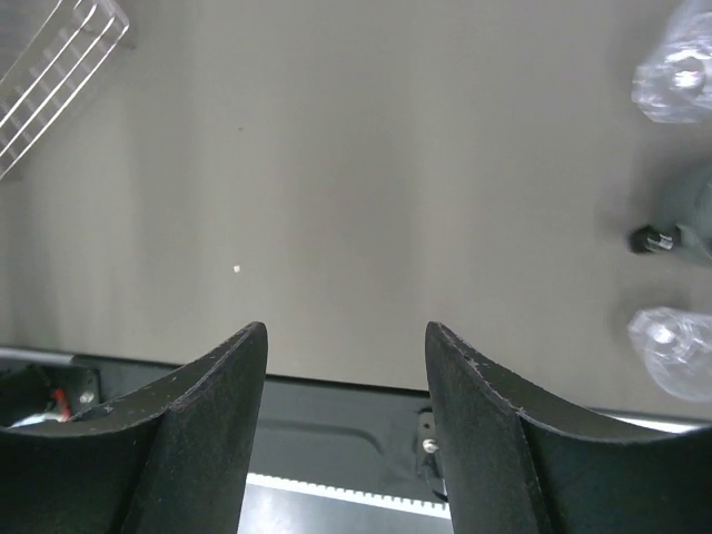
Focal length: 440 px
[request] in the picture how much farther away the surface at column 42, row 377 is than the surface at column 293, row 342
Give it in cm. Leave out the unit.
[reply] 8.2
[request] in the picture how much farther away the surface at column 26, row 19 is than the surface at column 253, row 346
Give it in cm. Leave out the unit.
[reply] 37.3
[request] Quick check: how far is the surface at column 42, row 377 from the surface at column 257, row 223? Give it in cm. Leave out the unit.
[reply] 36.6
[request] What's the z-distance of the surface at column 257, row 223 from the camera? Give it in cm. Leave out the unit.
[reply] 46.6
